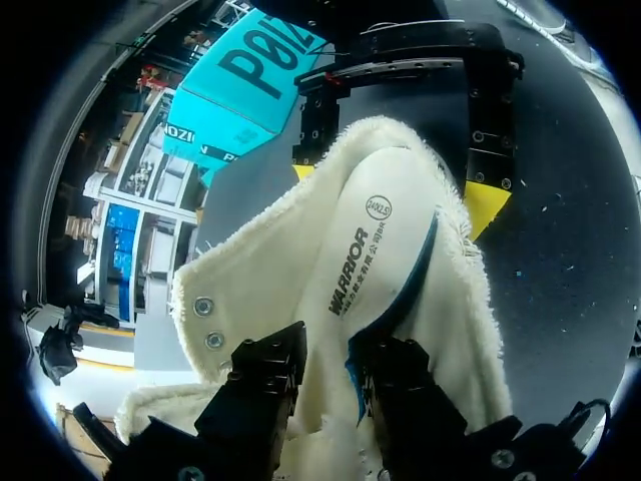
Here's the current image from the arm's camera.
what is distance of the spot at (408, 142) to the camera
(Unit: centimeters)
8.3 cm
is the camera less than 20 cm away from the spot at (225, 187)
nope
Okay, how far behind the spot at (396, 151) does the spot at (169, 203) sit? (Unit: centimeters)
146.1 cm
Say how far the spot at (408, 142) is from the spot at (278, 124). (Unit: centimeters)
22.4 cm
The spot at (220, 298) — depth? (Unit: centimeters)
8.4 cm
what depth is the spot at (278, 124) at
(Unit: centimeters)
24.1 cm
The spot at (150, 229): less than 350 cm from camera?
yep
